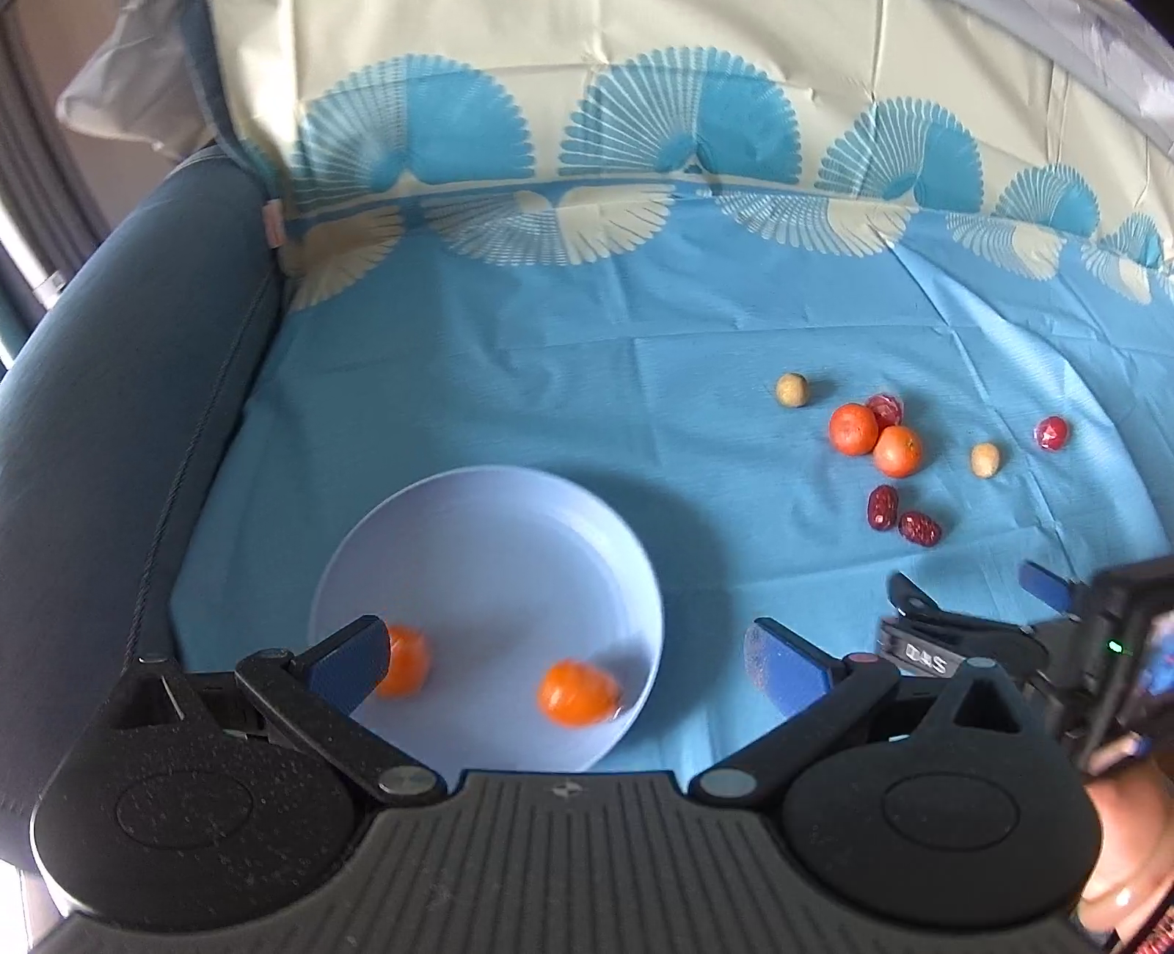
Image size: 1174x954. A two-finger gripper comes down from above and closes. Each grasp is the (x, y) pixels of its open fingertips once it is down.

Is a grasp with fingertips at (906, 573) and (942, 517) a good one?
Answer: Yes

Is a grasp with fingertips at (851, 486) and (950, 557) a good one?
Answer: Yes

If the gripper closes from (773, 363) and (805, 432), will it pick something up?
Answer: Yes

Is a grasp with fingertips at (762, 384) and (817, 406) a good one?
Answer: Yes

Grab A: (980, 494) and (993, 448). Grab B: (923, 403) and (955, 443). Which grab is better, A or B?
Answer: A

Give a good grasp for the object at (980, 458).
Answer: [[966, 443], [996, 485]]

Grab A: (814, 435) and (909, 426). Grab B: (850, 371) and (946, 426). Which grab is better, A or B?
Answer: A

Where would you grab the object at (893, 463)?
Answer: [[823, 411], [923, 479]]

